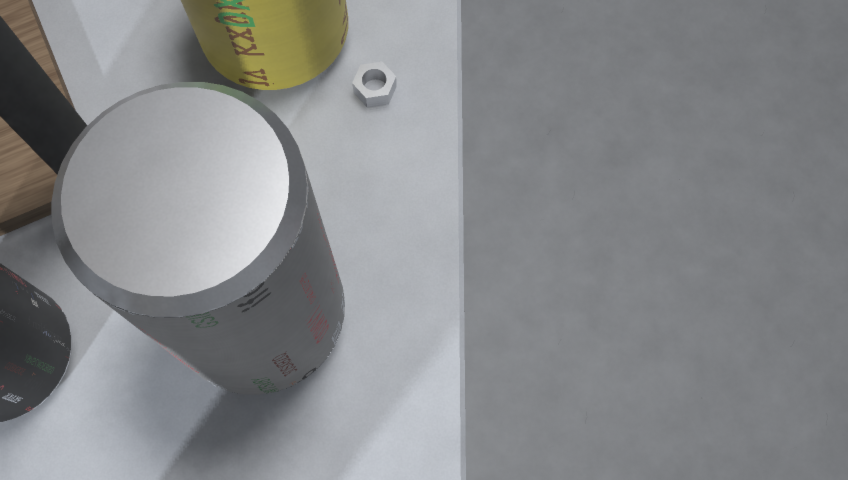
Of point (74, 156) and point (274, 30), the camera is farther from point (274, 30).
Along the camera's viewing axis, the can located at (203, 234) is twenty-two centimetres out.
Of the nut located at (371, 74) and point (732, 370), the shallower in depth is the nut located at (371, 74).
The distance between the lens and point (731, 206) is one hundred thirty-five centimetres.
Of point (20, 9) and point (97, 289), the one sitting further away is point (20, 9).
